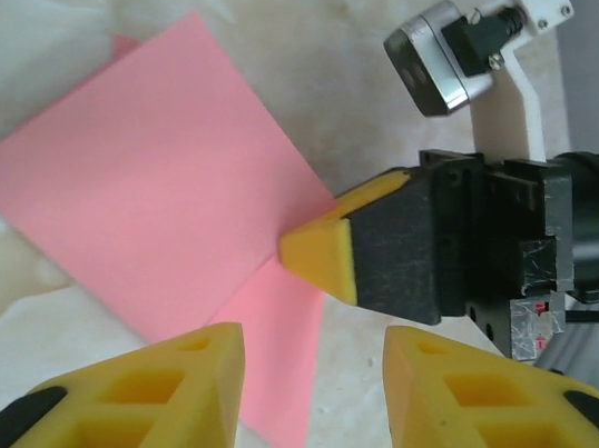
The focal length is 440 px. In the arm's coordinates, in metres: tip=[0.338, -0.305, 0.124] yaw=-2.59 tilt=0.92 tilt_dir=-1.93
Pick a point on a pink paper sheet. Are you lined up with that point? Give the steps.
Pink paper sheet: pixel (156, 181)
Going straight down, the gripper lands at: (120, 285)
Gap right in the picture ≈ 0.009 m
Gap up in the picture ≈ 0.039 m
Picture right, in the arm's axes = (cos(yaw), sin(yaw)) = (cos(-2.59), sin(-2.59)) = (-0.852, -0.524)
Picture up, in the arm's axes = (-sin(yaw), cos(yaw)) = (0.524, -0.852)
Move = gap right × picture right + gap up × picture up = 0.009 × (-0.852, -0.524) + 0.039 × (0.524, -0.852) = (0.013, -0.038) m
New position = tip + move = (0.338, -0.305) + (0.013, -0.038) = (0.351, -0.343) m
Distance to move = √(0.013² + (-0.038)²) = 0.040 m
Lined up (within 0.02 m)? 0.040 ≥ 0.02, so no
